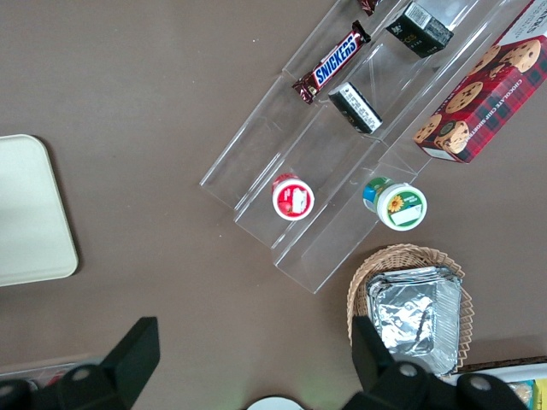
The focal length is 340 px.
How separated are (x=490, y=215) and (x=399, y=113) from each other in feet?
0.909

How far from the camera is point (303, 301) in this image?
0.657 meters

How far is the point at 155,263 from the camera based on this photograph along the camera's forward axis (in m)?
0.625

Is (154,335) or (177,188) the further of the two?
(177,188)

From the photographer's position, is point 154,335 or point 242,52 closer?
point 154,335

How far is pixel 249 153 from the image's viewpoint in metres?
0.587

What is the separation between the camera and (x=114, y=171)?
582 mm

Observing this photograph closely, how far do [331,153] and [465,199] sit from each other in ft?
0.878

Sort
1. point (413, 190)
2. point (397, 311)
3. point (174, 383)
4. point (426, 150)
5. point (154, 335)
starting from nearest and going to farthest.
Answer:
point (154, 335) < point (413, 190) < point (426, 150) < point (397, 311) < point (174, 383)

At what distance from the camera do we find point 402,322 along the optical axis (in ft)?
2.041

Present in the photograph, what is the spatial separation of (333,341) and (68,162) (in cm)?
58.6

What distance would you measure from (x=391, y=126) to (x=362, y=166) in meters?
0.081

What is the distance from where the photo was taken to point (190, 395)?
687mm

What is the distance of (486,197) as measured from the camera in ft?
2.077

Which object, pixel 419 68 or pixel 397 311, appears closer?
pixel 419 68

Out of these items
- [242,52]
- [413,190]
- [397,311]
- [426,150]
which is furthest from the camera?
[397,311]

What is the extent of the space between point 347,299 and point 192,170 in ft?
1.229

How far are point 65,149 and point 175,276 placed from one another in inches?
11.27

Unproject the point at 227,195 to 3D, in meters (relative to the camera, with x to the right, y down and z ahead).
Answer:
(-0.090, -0.013, 0.601)

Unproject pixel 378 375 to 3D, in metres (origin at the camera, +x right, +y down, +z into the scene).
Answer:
(0.031, 0.054, 0.106)

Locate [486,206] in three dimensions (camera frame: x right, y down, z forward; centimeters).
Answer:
(38.8, 0.7, 63.7)

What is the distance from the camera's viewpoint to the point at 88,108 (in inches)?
21.93

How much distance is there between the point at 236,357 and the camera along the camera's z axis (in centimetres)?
67.4
